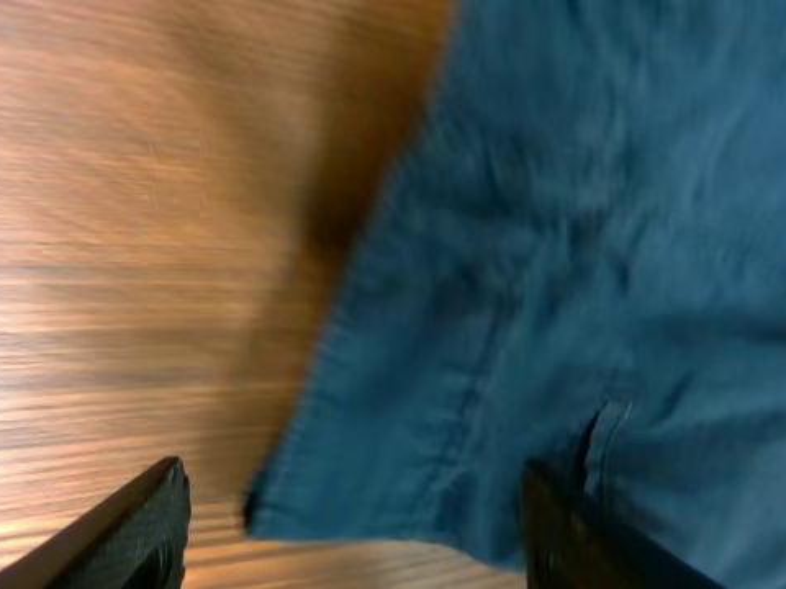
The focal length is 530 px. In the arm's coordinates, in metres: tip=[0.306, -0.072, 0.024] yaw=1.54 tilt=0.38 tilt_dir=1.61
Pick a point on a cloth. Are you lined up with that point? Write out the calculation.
Cloth: at (606, 316)
Spot straight below the gripper: (293, 370)
Offset right in the image ≈ 0.089 m
Offset up in the image ≈ 0.003 m
Image right, in the arm's axes = (cos(yaw), sin(yaw)) = (cos(1.54), sin(1.54)) = (0.031, 1.000)
Image up, in the arm's axes = (-sin(yaw), cos(yaw)) = (-1.000, 0.031)
Move = offset right × image right + offset up × image up = 0.089 × (0.031, 1.000) + 0.003 × (-1.000, 0.031) = (0.000, 0.089) m
Target = tip + move = (0.306, -0.072) + (0.000, 0.089) = (0.306, 0.017) m
Distance to move = √(0.000² + 0.089²) = 0.089 m
Lined up (within 0.02 m)? 0.089 ≥ 0.02, so no
